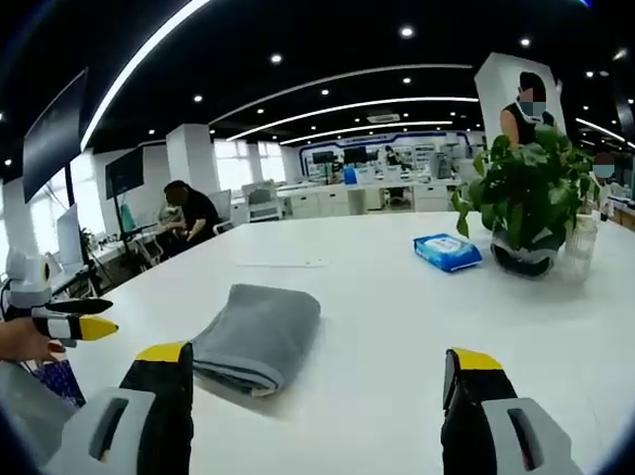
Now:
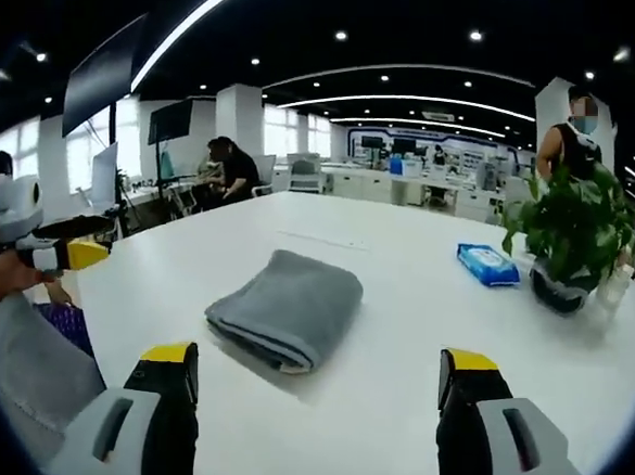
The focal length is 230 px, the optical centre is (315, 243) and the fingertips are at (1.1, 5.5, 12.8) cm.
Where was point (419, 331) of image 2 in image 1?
[383, 332]
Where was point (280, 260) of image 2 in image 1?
[239, 294]
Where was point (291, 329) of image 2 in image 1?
[256, 356]
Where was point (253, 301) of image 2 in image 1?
[219, 337]
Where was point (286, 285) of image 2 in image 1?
[246, 316]
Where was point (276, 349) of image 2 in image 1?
[244, 377]
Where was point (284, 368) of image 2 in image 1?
[254, 392]
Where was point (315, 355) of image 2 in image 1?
[279, 376]
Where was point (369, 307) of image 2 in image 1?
[329, 320]
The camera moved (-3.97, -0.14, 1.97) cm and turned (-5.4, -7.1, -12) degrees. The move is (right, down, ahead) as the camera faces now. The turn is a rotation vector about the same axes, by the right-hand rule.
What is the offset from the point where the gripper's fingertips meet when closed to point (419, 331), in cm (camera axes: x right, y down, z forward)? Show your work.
In image 1: (383, 332)
Lens distortion: too large to triangulate
Depth: about 28.6 cm
Right of the camera: about 14.8 cm
Down from the camera: about 12.6 cm
From the fingertips = (right, down, depth) - fingertips = (14.8, 12.6, 28.6) - (1.1, 5.5, 12.8) = (13.7, 7.1, 15.8) cm
Would closing now pinch that exact spot? no
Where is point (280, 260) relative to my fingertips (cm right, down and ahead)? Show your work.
In image 1: (239, 294)
Lens distortion: too large to triangulate
Depth: about 37.4 cm
Right of the camera = (x - centre x) * depth / focal length = (280 - 315) * 37.4 / 230 = -5.7 cm
Down from the camera = (y - centre y) * depth / focal length = (260 - 243) * 37.4 / 230 = 2.8 cm
From the fingertips = (right, down, depth) - fingertips = (-5.7, 2.8, 37.4) - (1.1, 5.5, 12.8) = (-6.8, -2.7, 24.6) cm
Would closing now pinch that exact spot? no
